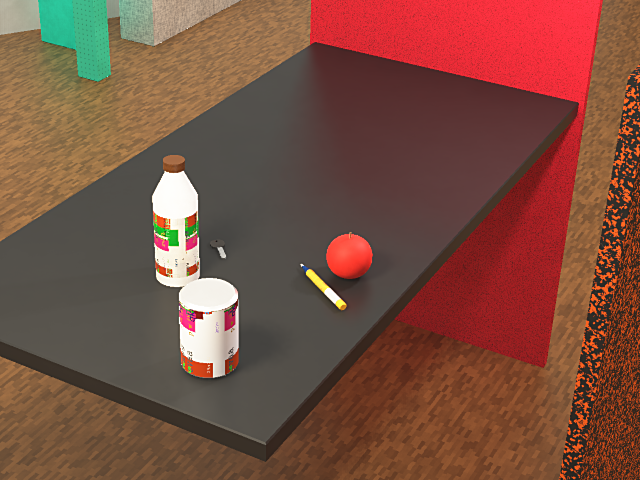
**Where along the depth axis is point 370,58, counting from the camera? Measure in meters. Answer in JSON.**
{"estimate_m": 2.48}

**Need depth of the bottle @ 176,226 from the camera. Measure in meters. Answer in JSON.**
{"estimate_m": 1.67}

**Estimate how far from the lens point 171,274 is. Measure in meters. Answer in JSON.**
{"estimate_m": 1.71}

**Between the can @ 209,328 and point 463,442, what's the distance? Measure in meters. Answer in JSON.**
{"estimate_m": 1.06}

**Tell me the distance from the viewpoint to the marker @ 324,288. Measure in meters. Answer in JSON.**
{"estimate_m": 1.71}

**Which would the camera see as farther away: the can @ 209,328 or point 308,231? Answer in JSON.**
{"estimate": "point 308,231"}

